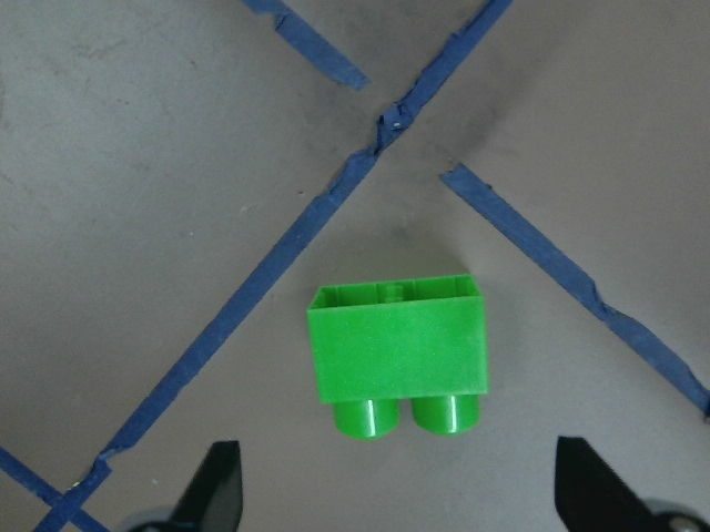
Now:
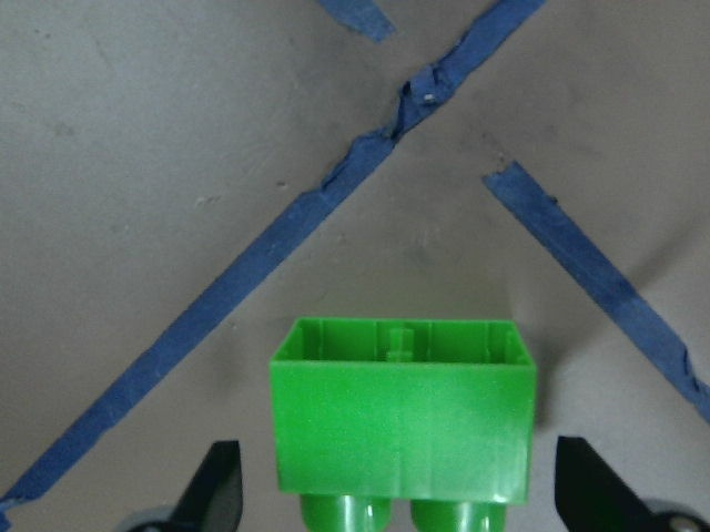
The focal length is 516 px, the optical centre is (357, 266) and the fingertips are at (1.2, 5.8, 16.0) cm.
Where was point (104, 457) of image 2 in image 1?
[183, 407]
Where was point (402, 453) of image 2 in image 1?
[401, 364]
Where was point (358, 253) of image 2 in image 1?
[359, 236]
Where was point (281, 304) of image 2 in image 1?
[307, 278]
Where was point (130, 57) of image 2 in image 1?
[187, 113]
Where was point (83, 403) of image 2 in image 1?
[165, 368]
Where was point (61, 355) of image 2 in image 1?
[146, 332]
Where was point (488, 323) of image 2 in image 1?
[454, 277]
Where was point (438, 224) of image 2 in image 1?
[412, 211]
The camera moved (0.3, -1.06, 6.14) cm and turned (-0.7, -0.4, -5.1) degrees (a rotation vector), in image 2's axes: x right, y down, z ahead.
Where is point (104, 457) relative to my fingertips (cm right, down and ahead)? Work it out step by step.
Match in image 1: (183, 407)
Lens distortion: small
Without the rotation = (183, 407) rotated by (0.7, 0.4, 5.1) degrees = (176, 384)
Parallax in y = 384 - 457 = -73 px
Pixels from centre = 384 - 266 = 118 px
Depth = (focal length × move down - pixels from centre × move ahead) / parallax = (516 × (-1.06) - 118 × 6.14) / (-73) = (-546.96 - 724.52) / (-73) = -1271.48 / (-73) = 17.4 cm
Right of the camera = (x - centre x) × depth / focal length = (104 - 357) × 17.4 / 516 = -8.5 cm
Down from the camera = (y - centre y) × depth / focal length = (457 - 266) × 17.4 / 516 = 6.4 cm
Offset = (right, down, depth) - fingertips = (-8.5, 6.4, 17.4) - (1.2, 5.8, 16.0) = (-9.7, 0.6, 1.4) cm
Between the fingers? no
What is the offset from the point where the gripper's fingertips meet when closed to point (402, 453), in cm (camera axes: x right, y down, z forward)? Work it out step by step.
Match in image 1: (401, 364)
Lens distortion: small
Without the rotation = (401, 364) rotated by (0.7, 0.4, 5.1) degrees = (396, 361)
Parallax in y = 361 - 453 = -92 px
Pixels from centre = 361 - 266 = 95 px
Depth = (focal length × move down - pixels from centre × move ahead) / parallax = (516 × (-1.06) - 95 × 6.14) / (-92) = (-546.96 - 583.3) / (-92) = -1130.26 / (-92) = 12.3 cm
Right of the camera = (x - centre x) × depth / focal length = (402 - 357) × 12.3 / 516 = 1.1 cm
Down from the camera = (y - centre y) × depth / focal length = (453 - 266) × 12.3 / 516 = 4.5 cm
Offset = (right, down, depth) - fingertips = (1.1, 4.5, 12.3) - (1.2, 5.8, 16.0) = (-0.1, -1.3, -3.7) cm
Between the fingers? maybe
